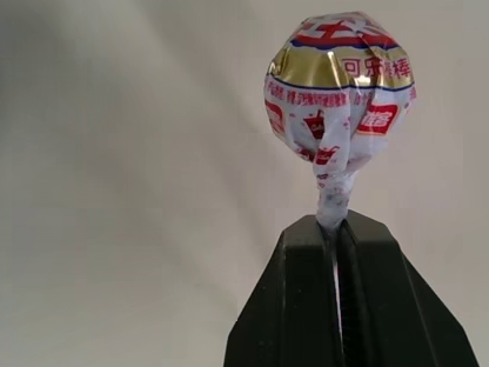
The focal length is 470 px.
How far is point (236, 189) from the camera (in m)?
0.133
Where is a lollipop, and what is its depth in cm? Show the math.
Location: (340, 82)
Endpoints: (266, 75), (386, 145)
Size in the image = √((386 − 266)² + (145 − 75)²) = 139 px
Actual size ≈ 2.6 cm
Depth = focal length × actual size ÷ size in the image = 470 × 2.6 ÷ 139 = 8.8 cm
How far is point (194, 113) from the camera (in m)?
0.131
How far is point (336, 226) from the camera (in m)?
0.091
